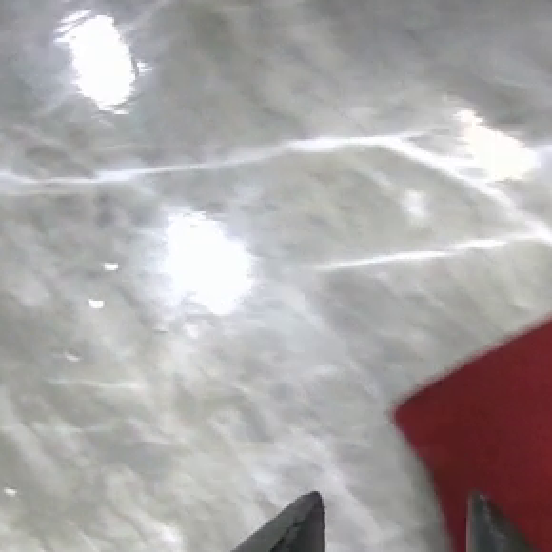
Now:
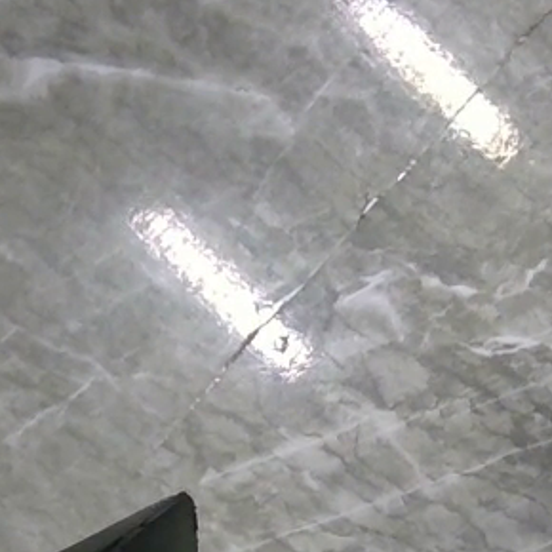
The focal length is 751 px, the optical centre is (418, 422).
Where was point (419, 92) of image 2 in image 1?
out of view
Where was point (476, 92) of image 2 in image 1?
out of view
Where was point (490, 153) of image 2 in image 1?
out of view
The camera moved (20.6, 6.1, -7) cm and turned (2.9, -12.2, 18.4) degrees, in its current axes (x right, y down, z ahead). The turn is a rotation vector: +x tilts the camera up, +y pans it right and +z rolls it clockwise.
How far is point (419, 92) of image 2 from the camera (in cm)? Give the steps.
In image 1: out of view, so can't triangulate
Depth ≈ 23.4 cm
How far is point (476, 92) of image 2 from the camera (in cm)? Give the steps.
In image 1: out of view, so can't triangulate
Depth ≈ 23.2 cm
